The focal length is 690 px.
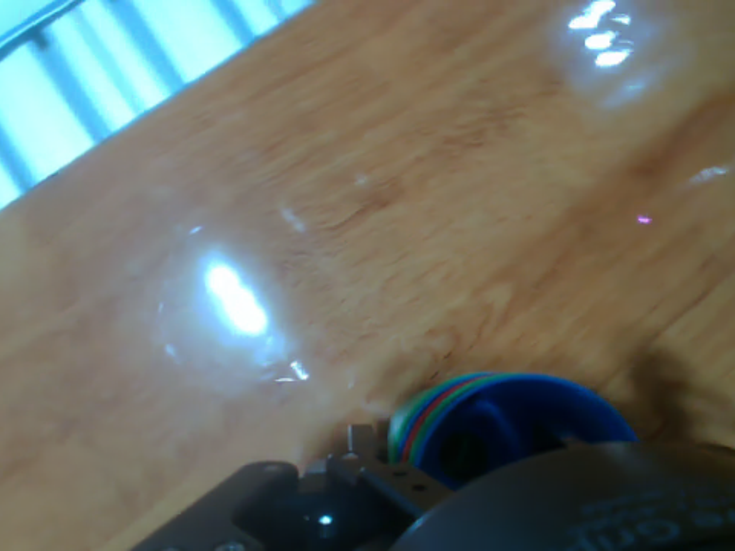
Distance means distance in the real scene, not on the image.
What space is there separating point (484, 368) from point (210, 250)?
0.155 metres

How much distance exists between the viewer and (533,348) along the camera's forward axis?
365 millimetres

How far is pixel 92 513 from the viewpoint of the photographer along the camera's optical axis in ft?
1.107

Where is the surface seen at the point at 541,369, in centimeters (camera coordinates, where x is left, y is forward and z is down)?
(-9.0, 36.3, 4.9)

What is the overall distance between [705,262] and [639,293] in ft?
0.130

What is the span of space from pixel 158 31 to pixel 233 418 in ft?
0.687

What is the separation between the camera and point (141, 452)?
1.125 ft

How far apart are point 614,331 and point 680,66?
0.150 meters

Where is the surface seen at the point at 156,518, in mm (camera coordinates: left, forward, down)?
(105, 340, 121)

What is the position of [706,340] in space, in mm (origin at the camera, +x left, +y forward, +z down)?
(-177, 372, 34)

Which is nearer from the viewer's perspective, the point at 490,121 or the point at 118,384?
the point at 118,384

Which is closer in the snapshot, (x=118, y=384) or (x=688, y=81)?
(x=118, y=384)

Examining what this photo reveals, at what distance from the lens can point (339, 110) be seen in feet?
1.215

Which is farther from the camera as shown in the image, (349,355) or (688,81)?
(688,81)

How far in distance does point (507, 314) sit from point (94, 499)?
0.751 feet

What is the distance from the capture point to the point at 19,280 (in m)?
0.347

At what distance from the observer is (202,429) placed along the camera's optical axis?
13.64 inches

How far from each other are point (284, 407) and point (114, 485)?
3.62 inches

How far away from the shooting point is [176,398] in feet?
1.139

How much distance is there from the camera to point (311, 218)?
0.363m

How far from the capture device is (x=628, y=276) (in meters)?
0.373
